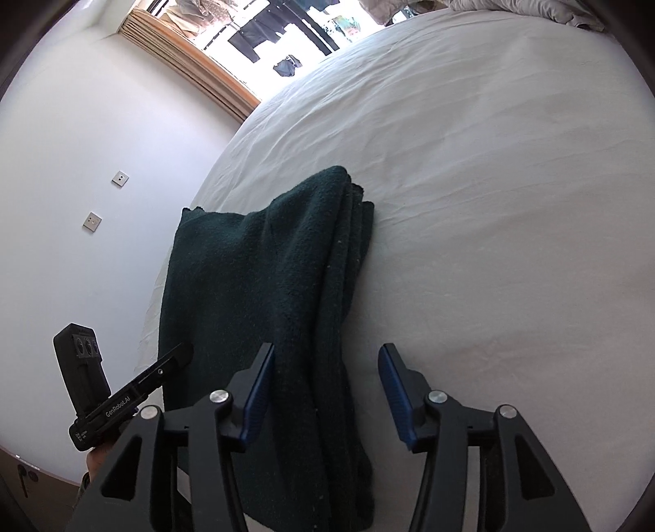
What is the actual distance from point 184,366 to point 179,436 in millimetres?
139

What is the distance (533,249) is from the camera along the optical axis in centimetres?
10.0

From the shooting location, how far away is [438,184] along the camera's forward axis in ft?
0.518

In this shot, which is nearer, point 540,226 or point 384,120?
point 540,226

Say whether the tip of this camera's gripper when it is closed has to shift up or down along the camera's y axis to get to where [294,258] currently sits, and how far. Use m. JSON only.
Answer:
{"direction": "up", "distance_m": 0.050}

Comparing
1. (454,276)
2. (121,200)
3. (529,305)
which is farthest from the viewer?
(121,200)

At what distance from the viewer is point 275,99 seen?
847 mm

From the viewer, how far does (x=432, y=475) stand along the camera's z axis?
4.5cm

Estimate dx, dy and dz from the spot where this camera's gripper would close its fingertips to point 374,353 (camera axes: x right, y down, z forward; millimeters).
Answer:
(24, 2, 2)

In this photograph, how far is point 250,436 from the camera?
6.8 cm

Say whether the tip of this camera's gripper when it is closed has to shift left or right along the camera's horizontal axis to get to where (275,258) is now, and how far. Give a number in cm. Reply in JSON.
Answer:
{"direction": "left", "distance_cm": 3.5}

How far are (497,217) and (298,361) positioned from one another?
5.37 inches

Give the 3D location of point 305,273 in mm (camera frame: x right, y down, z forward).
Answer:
(-12, -5, 127)

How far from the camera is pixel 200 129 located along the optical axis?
5.200ft

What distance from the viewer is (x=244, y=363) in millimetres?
145

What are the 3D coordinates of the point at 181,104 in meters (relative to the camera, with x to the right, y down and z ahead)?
(-1.232, -1.501, 1.417)

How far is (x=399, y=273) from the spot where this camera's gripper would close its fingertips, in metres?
0.062

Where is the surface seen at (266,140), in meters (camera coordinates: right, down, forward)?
(-0.141, -0.323, 0.488)

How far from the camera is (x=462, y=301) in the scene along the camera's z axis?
4.54 inches

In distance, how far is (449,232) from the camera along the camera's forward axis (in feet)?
0.451

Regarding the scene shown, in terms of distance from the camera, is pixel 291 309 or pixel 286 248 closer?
pixel 291 309

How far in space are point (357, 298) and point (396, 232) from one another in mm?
52

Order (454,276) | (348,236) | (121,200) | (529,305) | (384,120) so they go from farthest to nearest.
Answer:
(121,200) > (384,120) > (348,236) > (454,276) > (529,305)

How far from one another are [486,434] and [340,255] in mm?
112

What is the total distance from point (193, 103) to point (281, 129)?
1.944m

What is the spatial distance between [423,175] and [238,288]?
0.534 ft

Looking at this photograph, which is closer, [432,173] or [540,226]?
[540,226]
